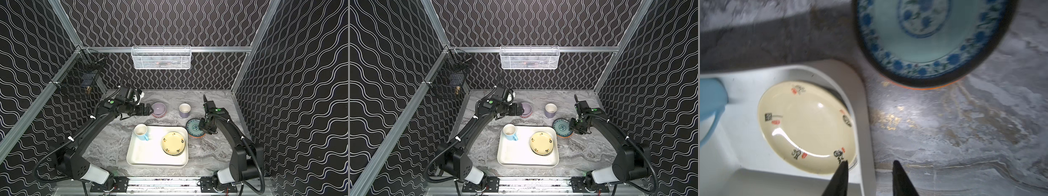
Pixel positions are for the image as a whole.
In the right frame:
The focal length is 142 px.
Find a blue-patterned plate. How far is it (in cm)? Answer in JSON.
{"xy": [927, 20], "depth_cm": 15.5}
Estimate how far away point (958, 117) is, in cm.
18.6
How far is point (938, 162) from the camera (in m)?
0.21
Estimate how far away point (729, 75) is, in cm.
24.8
